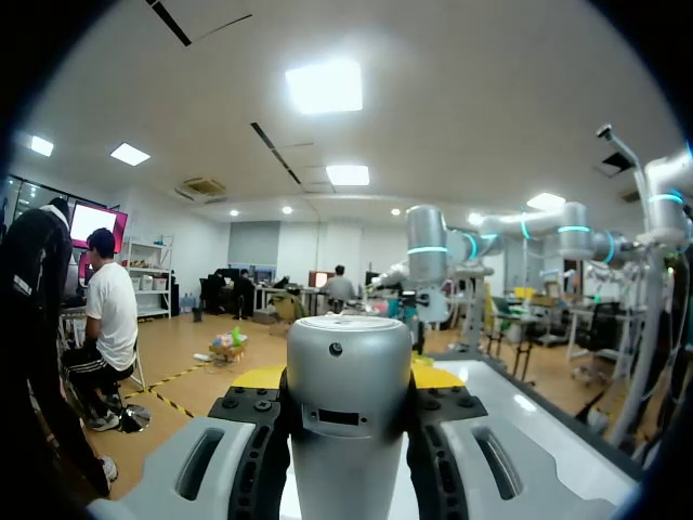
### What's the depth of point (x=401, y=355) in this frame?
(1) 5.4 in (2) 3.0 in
2

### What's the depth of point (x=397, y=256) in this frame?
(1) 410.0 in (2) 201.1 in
2

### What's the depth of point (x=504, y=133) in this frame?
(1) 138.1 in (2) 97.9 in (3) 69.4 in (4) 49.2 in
3

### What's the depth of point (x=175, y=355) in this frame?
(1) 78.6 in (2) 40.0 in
1

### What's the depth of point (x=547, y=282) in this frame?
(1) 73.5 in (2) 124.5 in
2

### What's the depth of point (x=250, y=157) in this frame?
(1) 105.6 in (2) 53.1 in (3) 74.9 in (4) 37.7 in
1

